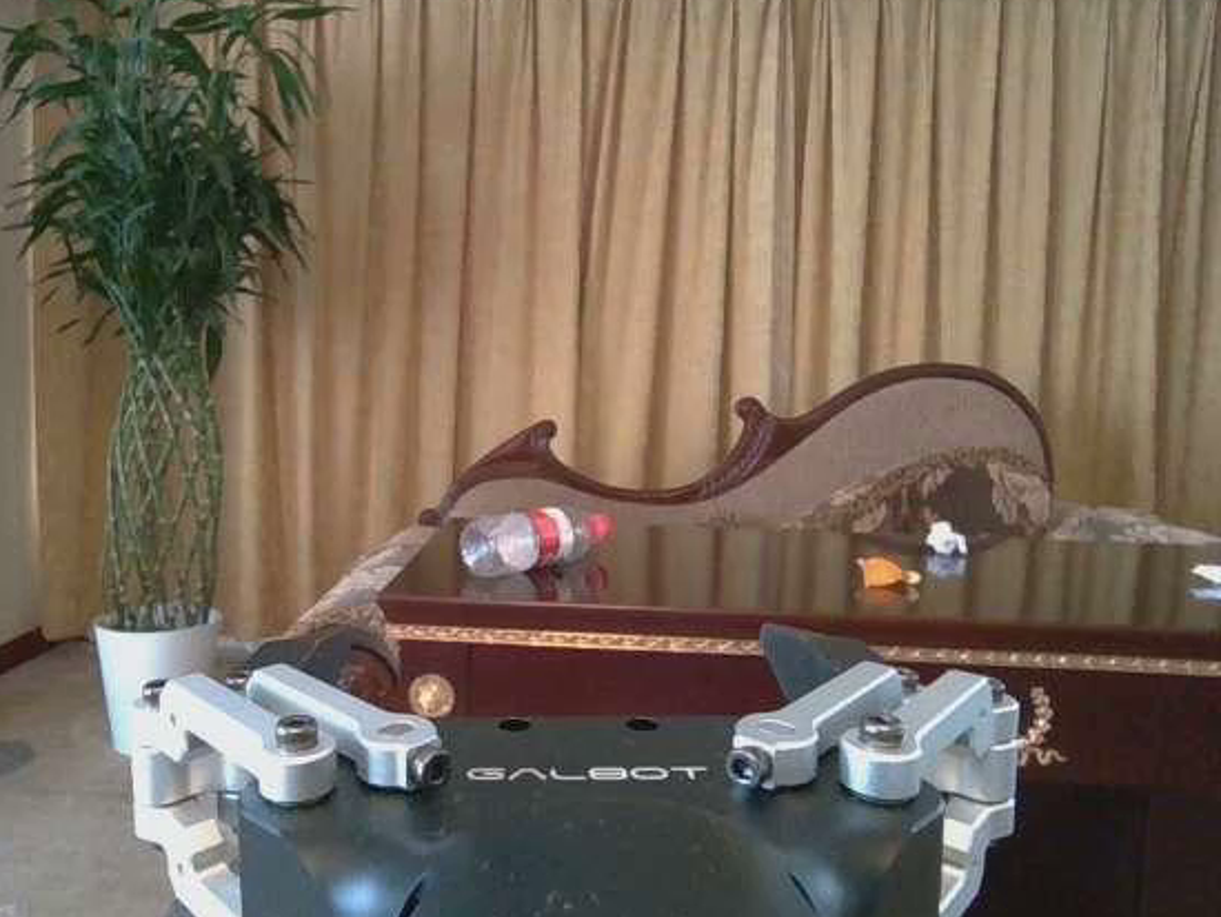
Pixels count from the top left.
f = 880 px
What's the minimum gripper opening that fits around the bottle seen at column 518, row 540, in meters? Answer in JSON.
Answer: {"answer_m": 0.06}
